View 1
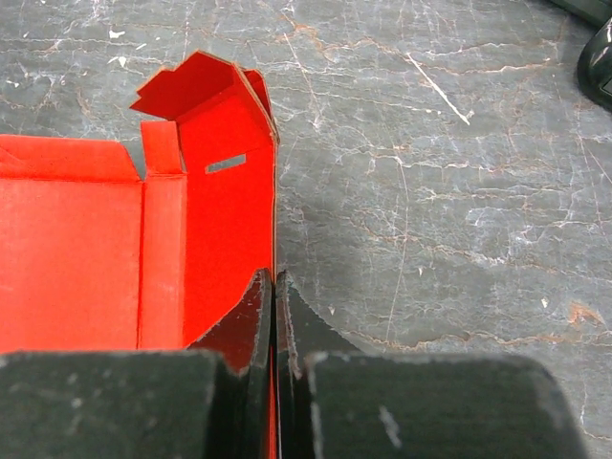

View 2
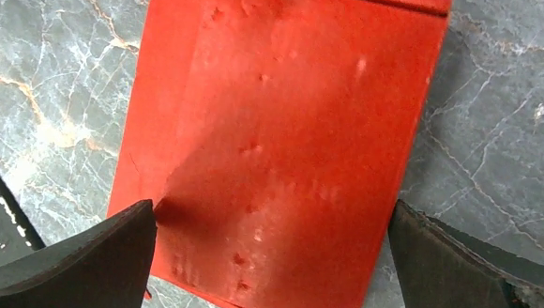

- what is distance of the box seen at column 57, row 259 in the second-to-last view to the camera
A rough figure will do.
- Looks like 19 centimeters.
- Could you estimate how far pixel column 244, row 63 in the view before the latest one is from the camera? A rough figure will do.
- Approximately 29 centimeters.
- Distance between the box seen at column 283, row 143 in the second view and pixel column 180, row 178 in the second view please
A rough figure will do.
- Looks like 4 centimeters.
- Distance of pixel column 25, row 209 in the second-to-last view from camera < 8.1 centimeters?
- No
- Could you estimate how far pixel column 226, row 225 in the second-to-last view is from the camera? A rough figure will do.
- About 18 centimeters.
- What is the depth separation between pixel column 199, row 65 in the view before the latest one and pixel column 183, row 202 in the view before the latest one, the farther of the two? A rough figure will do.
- Depth difference is 5 centimeters.
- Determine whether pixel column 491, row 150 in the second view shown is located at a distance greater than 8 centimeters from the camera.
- Yes
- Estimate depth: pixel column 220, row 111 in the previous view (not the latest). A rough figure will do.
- Around 17 centimeters.
